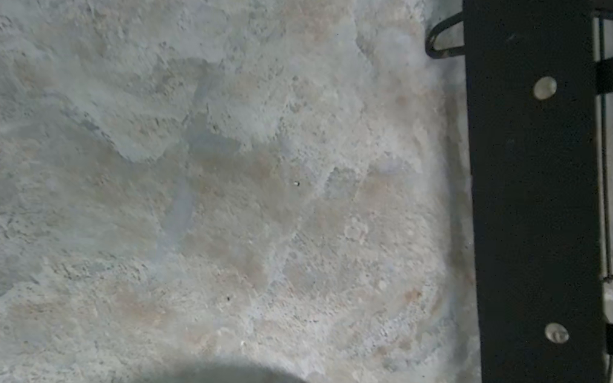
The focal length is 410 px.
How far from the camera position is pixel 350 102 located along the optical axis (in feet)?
0.684

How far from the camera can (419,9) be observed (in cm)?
24.1

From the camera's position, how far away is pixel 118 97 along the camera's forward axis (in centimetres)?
14.3

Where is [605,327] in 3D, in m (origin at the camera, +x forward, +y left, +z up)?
(0.177, -0.112, -0.050)

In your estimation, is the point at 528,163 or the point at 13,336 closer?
the point at 13,336

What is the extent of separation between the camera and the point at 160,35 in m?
0.155

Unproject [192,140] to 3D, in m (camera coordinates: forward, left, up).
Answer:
(0.159, 0.046, 0.019)

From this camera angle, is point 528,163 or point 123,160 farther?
point 528,163

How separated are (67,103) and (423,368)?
209 millimetres

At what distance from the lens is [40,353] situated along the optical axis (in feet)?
0.392

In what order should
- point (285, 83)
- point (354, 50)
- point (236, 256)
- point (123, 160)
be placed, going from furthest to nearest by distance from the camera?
1. point (354, 50)
2. point (285, 83)
3. point (236, 256)
4. point (123, 160)

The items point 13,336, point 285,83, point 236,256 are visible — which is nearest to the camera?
point 13,336

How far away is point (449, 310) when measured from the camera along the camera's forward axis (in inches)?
9.50

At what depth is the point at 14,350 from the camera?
0.377 ft

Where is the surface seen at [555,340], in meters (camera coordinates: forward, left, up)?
(0.189, -0.102, -0.060)

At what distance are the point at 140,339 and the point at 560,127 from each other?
18.3 cm

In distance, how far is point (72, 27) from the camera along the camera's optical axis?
136 mm

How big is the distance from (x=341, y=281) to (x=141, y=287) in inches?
3.78

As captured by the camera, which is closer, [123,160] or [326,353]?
[123,160]

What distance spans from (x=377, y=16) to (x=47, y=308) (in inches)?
7.65

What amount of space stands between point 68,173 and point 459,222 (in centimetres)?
20.6

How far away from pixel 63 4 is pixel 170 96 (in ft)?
0.148

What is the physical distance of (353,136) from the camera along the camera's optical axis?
20.8 centimetres
